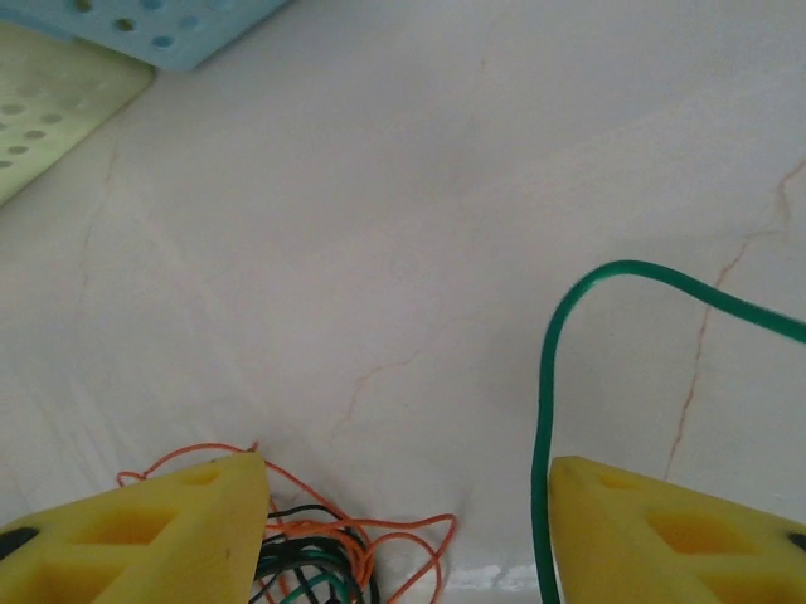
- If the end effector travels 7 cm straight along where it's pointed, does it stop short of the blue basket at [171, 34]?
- yes
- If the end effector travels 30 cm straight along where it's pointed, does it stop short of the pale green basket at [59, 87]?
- no
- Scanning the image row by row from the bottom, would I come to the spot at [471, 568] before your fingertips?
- Yes.
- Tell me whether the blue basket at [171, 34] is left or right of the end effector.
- That's left.
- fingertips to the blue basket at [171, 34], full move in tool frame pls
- In the end effector's own frame, reaching the blue basket at [171, 34] takes a move of 8.6 cm left, 7.9 cm up and 13.4 cm forward.
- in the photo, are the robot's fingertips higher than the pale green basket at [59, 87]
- No.
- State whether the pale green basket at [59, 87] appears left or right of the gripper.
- Left, no doubt.
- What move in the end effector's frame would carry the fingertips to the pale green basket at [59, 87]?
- It's 14.1 cm left, 6.1 cm up and 14.7 cm forward.
